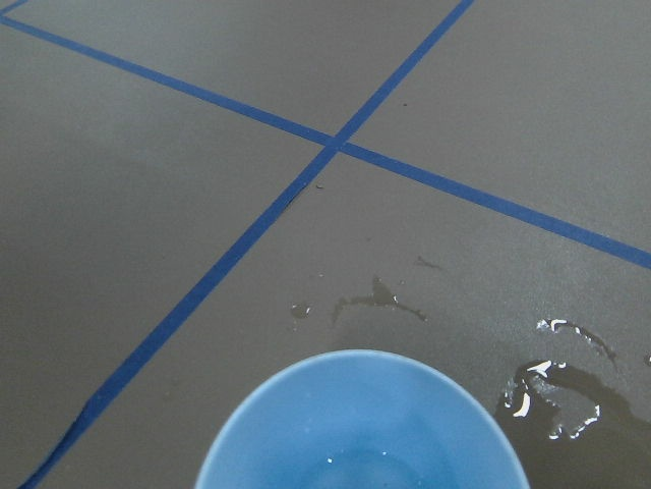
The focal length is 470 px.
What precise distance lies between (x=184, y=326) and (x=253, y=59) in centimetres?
23.3

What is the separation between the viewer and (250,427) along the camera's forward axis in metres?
0.127

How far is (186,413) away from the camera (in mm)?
204

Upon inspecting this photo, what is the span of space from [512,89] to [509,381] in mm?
212

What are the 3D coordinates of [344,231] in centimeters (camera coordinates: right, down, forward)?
(1.0, -0.6, 25.9)

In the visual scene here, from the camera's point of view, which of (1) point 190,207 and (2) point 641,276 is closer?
(2) point 641,276

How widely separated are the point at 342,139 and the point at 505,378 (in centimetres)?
17.6

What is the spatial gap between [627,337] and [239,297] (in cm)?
18.2

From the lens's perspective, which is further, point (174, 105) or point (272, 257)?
point (174, 105)

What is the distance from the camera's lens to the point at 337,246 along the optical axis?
0.832 ft

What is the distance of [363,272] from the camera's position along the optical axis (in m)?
0.242

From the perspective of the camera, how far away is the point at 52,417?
207mm

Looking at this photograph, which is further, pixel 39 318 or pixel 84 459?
pixel 39 318

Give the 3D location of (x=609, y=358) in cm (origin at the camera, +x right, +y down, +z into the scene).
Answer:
(12.5, 5.1, 20.6)

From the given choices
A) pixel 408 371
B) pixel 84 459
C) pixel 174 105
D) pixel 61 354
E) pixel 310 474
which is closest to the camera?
pixel 408 371

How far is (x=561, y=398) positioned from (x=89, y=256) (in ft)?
0.809

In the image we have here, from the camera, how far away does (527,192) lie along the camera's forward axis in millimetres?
267

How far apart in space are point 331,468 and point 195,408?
68mm

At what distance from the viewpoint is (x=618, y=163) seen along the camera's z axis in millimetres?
276

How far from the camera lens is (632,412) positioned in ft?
0.628

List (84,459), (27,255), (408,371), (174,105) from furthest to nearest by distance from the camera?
1. (174,105)
2. (27,255)
3. (84,459)
4. (408,371)

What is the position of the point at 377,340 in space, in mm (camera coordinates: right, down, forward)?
(24, 46, 219)

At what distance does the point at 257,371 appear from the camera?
214mm
